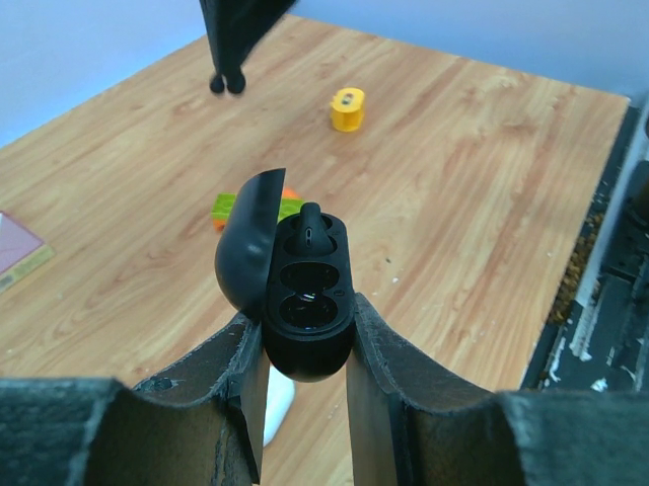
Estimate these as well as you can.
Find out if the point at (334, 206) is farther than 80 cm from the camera Nope
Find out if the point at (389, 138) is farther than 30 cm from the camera Yep
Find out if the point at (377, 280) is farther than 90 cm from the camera Nope
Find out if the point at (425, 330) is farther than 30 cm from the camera Yep
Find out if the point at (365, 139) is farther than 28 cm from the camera Yep
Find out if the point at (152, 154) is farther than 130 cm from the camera Nope
